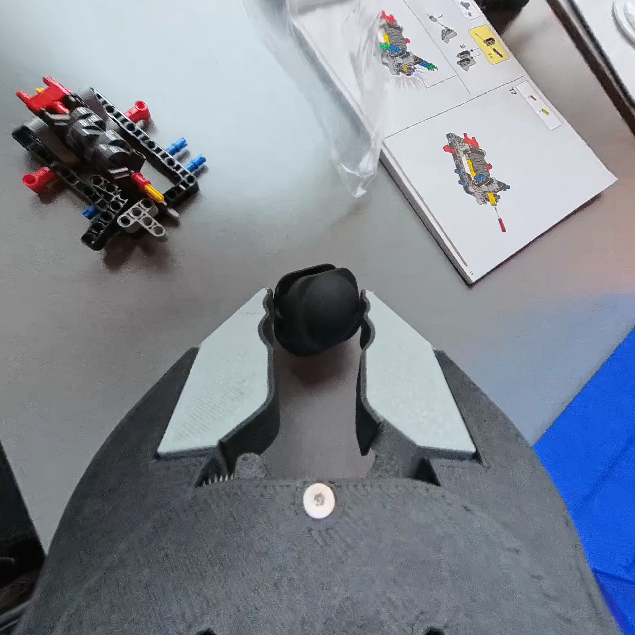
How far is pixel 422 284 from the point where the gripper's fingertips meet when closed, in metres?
0.09

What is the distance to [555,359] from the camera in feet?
0.69

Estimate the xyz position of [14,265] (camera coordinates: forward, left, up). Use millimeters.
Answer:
(153, 174, 30)

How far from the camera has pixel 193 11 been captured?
20.6 centimetres

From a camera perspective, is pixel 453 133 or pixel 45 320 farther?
pixel 453 133

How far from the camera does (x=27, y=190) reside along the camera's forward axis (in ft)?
0.53

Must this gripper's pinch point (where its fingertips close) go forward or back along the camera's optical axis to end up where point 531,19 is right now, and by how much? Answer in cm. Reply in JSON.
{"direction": "forward", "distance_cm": 13.1}

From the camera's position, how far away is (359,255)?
7.70 inches

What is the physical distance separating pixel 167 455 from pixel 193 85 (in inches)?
9.77

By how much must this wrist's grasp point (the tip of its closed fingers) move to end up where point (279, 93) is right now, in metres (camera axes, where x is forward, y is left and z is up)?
(0.055, 0.029, 0.161)

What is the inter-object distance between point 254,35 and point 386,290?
23.0 cm

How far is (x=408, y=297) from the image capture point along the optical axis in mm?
197

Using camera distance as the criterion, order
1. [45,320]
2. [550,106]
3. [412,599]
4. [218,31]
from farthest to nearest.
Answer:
[550,106], [218,31], [45,320], [412,599]

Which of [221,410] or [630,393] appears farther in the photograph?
[630,393]

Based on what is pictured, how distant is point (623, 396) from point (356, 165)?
24.5 centimetres

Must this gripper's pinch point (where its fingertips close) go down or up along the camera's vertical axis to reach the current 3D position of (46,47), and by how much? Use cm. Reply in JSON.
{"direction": "up", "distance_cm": 16.6}

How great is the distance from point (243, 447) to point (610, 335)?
30.9 centimetres

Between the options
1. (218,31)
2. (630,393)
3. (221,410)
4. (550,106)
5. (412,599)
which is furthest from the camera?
(550,106)

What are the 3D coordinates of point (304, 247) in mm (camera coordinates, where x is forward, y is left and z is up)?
(189, 9, 50)

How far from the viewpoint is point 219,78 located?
200 mm

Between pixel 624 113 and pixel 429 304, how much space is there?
0.34 m

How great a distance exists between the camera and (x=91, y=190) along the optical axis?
16.1 cm

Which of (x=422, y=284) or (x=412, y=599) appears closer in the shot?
(x=412, y=599)

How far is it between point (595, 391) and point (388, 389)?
0.22 meters

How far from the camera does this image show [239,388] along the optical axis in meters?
0.08

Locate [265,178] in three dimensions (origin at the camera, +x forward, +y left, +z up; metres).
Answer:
(0.193, 0.037, 0.101)

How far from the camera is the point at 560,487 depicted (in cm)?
15.1
